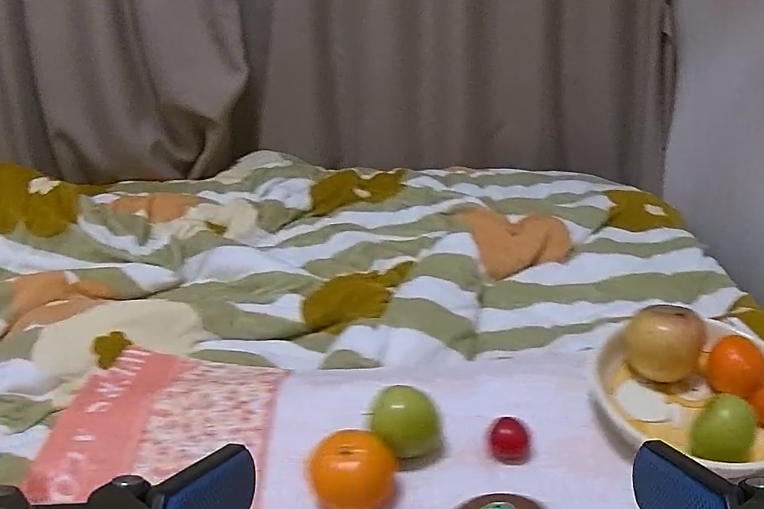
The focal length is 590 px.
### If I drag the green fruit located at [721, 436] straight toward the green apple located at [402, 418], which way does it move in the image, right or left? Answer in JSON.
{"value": "left"}

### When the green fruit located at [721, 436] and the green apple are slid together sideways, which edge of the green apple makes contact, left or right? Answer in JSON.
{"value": "right"}

